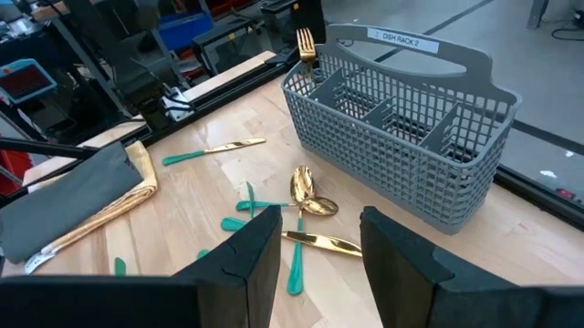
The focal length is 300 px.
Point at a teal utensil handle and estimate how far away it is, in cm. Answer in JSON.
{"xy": [171, 159], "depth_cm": 65.0}
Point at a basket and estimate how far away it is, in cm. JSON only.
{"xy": [408, 128], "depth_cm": 44.5}
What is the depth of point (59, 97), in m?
2.466
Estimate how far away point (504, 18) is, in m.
2.392
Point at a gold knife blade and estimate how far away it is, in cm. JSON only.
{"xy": [329, 242], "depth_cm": 40.8}
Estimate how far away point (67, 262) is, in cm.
51.4
